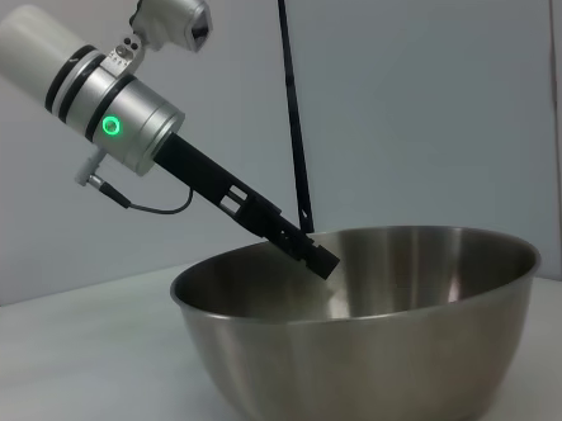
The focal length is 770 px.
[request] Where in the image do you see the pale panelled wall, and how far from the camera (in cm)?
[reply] 410,80, 84.9 cm
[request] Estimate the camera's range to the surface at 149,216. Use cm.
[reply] roughly 100.3 cm
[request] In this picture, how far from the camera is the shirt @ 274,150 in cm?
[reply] not in frame
